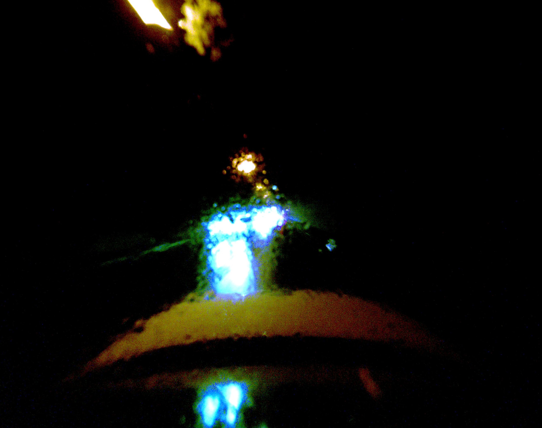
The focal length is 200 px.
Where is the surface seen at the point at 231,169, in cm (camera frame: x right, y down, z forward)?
(-330, -325, 1549)

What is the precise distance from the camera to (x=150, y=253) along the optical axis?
324 inches

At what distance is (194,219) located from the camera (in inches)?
649

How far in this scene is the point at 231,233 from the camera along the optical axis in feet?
49.6

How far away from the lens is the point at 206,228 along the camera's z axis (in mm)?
19033

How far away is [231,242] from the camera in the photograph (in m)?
15.1

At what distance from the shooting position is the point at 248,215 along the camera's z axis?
606 inches

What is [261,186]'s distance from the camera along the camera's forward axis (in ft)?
81.0

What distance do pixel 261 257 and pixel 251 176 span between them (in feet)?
42.3

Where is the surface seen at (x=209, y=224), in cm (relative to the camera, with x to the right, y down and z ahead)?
(-625, 116, 1942)

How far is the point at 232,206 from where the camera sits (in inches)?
604

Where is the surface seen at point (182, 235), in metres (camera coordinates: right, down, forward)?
(-6.30, 1.50, 13.88)

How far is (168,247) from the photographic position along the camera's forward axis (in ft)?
30.7

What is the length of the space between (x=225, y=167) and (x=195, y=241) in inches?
223
